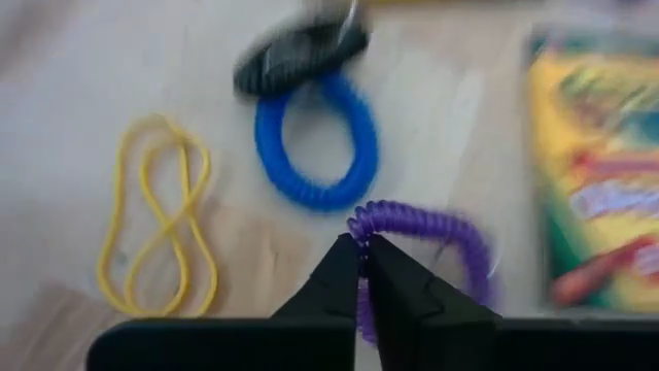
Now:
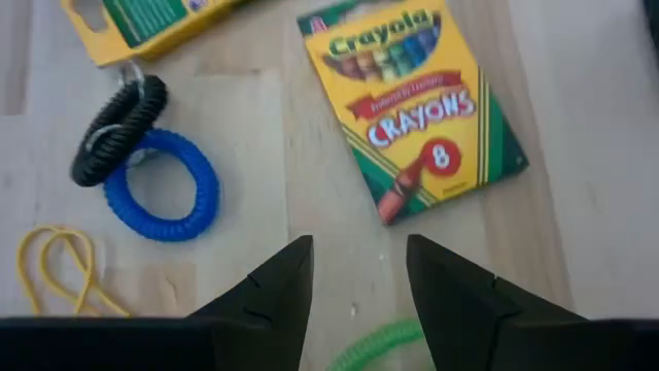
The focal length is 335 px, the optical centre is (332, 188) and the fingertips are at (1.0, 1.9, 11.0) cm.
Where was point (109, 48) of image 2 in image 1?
out of view
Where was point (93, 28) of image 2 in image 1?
out of view
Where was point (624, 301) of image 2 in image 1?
out of view
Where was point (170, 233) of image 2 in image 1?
[308, 197]
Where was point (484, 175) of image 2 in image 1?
out of view
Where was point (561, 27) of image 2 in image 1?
out of view
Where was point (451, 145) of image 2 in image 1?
out of view
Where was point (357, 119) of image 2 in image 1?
[563, 175]
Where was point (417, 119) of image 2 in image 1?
[632, 206]
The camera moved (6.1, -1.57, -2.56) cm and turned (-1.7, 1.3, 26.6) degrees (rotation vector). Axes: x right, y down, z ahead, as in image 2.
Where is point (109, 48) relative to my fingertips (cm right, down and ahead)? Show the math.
Same point in image 1: out of view, so can't triangulate
Estimated depth ≈ 15.8 cm
Right of the camera ≈ -10.7 cm
Down from the camera ≈ -6.7 cm
Offset = (right, down, depth) − fingertips = (-10.7, -6.7, 15.8) − (1.0, 1.9, 11.0) = (-11.7, -8.6, 4.8) cm
If I closed now, would that point be between the fingertips? no
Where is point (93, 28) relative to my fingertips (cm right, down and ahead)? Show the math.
Same point in image 1: out of view, so can't triangulate
Estimated depth ≈ 16.0 cm
Right of the camera ≈ -11.6 cm
Down from the camera ≈ -7.8 cm
Offset = (right, down, depth) − fingertips = (-11.6, -7.8, 16.0) − (1.0, 1.9, 11.0) = (-12.6, -9.7, 5.0) cm
If I closed now, would that point be between the fingertips? no
